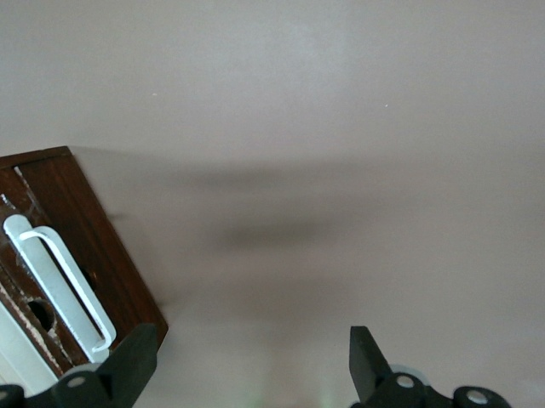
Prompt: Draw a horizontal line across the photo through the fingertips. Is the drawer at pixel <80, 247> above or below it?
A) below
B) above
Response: B

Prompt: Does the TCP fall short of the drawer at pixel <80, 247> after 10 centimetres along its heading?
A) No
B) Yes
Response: B

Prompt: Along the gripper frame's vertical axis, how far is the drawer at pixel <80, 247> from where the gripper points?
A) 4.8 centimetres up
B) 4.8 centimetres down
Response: B

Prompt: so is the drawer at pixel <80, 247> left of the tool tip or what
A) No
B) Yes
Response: B

